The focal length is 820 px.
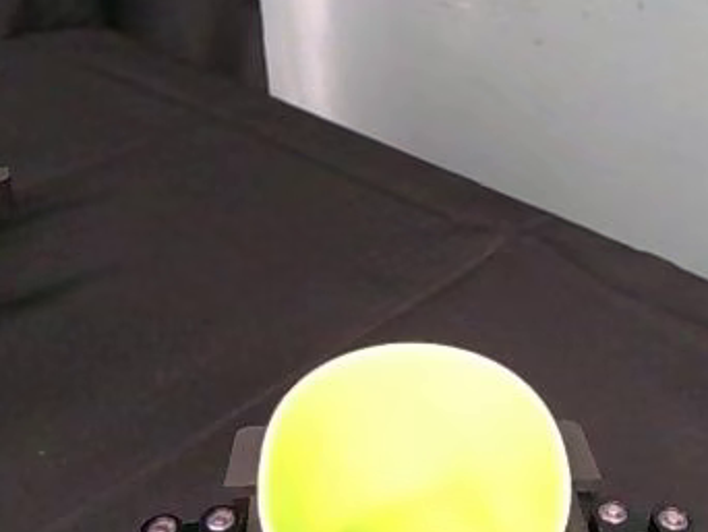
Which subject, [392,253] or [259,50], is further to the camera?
[259,50]

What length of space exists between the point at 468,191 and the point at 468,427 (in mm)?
340

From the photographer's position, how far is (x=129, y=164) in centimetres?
56.2

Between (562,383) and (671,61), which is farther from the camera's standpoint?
(671,61)

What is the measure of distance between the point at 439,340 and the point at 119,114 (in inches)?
14.53

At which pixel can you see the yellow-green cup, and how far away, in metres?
(410, 475), 0.190 metres

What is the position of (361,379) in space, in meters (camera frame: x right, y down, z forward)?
(0.002, 0.025, 0.181)

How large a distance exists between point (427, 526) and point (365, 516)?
0.051ft

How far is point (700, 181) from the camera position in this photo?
0.70 metres

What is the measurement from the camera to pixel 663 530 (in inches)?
6.06

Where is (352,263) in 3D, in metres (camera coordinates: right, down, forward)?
(-0.001, -0.001, 0.446)

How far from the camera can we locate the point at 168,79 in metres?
0.70

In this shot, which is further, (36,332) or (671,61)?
(671,61)

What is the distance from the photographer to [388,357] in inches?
7.12

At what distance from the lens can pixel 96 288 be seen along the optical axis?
436 mm

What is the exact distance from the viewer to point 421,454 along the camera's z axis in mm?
188

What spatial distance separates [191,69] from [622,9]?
14.62 inches

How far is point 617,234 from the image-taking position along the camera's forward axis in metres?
0.79
